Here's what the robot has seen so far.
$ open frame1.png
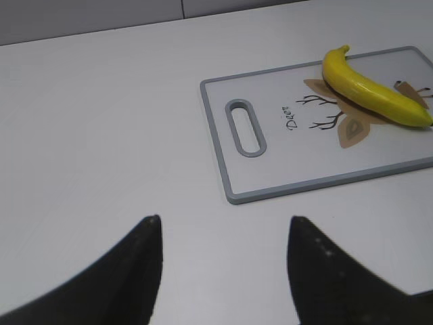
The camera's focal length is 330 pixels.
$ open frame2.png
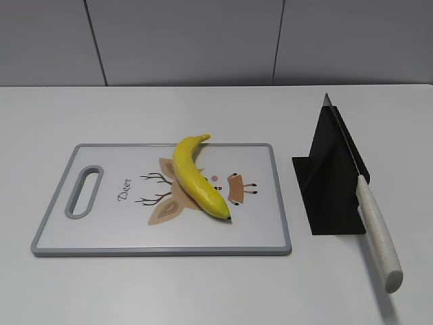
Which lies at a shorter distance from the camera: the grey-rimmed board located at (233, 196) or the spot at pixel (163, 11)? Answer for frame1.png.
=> Between the grey-rimmed board located at (233, 196) and the spot at pixel (163, 11), the one closer to the camera is the grey-rimmed board located at (233, 196).
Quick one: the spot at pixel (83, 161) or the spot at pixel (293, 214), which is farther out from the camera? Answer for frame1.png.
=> Between the spot at pixel (293, 214) and the spot at pixel (83, 161), the greater distance from the camera belongs to the spot at pixel (83, 161).
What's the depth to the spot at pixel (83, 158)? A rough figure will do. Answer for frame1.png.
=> The spot at pixel (83, 158) has a depth from the camera of 44 cm.
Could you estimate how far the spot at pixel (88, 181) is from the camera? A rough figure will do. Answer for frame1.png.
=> The camera sees the spot at pixel (88, 181) at a depth of 42 cm.
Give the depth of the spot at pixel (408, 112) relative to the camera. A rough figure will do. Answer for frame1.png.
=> Relative to the camera, the spot at pixel (408, 112) sits at a depth of 42 cm.
